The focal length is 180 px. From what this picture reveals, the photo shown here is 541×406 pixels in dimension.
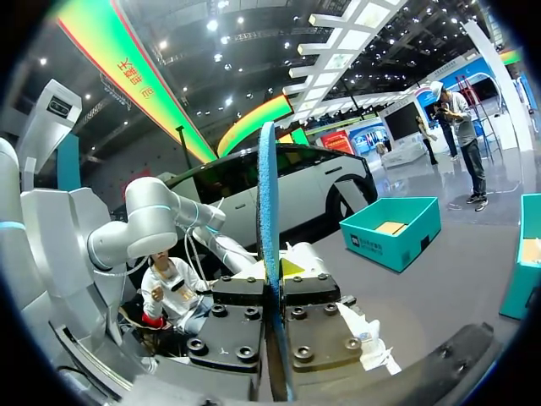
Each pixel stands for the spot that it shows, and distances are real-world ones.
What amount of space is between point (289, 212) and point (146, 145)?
600.8 cm

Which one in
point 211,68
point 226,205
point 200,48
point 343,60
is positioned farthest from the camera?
point 343,60

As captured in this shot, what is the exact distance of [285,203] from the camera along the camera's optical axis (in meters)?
2.76

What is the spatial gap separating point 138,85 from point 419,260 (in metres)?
6.29

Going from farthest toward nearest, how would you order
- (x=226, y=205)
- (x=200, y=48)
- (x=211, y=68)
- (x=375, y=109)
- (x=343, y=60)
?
(x=375, y=109) > (x=343, y=60) > (x=211, y=68) > (x=200, y=48) > (x=226, y=205)

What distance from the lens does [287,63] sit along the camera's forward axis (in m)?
5.24

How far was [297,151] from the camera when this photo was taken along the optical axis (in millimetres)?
2888

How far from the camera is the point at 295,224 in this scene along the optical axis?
2.76m

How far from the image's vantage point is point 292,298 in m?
0.07

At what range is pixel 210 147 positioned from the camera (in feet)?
21.16

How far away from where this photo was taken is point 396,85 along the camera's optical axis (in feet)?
21.77

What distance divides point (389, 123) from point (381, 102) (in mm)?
2121

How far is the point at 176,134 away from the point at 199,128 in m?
1.04

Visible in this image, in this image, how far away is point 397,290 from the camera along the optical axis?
0.37 metres

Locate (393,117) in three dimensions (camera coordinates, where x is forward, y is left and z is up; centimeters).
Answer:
(552.0, -476.0, 310.6)

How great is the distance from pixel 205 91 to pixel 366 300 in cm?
678.5

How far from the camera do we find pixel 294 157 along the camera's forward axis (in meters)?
2.89

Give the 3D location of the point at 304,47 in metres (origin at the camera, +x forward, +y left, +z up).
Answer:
(4.539, -1.035, 5.021)

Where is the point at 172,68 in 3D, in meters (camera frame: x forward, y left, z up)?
(3.794, 3.125, 3.844)

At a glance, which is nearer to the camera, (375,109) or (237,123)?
(237,123)

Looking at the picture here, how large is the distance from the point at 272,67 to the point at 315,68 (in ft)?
5.53

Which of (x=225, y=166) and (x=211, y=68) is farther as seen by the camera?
(x=211, y=68)
